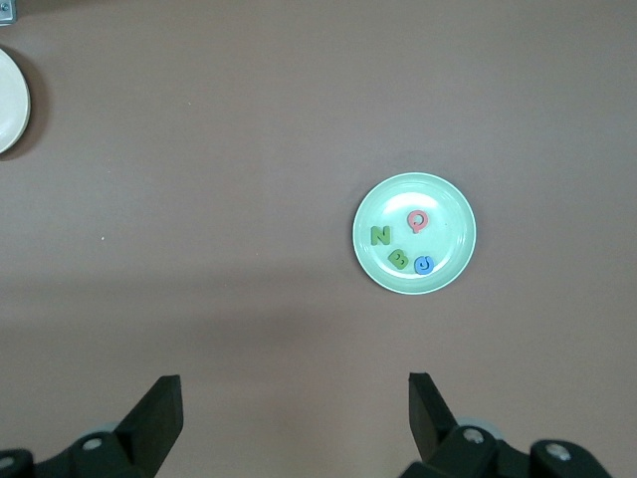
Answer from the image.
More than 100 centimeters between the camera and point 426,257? no
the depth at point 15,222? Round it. approximately 68 centimeters
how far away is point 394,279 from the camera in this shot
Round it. approximately 64 centimeters
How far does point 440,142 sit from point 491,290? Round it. approximately 26 centimeters
